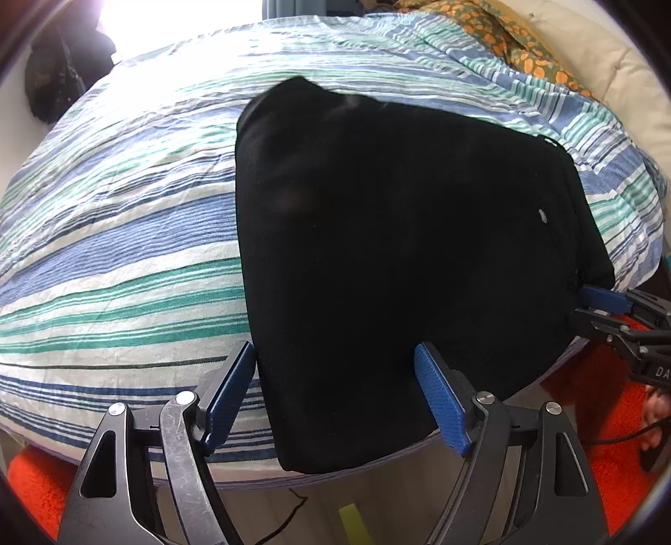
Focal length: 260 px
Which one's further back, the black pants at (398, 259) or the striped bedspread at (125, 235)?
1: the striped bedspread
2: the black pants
1
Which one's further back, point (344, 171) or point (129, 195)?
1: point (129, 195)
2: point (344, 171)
1
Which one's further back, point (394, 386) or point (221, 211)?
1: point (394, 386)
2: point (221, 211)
2
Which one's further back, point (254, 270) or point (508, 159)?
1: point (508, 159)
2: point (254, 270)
1
